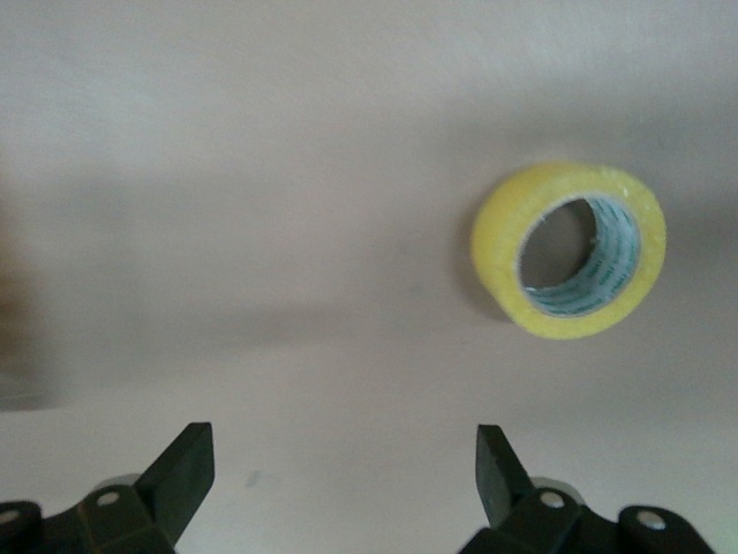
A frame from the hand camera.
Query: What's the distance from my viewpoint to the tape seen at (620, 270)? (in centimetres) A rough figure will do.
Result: 29 cm
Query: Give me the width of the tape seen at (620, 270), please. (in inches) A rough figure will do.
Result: 4 in
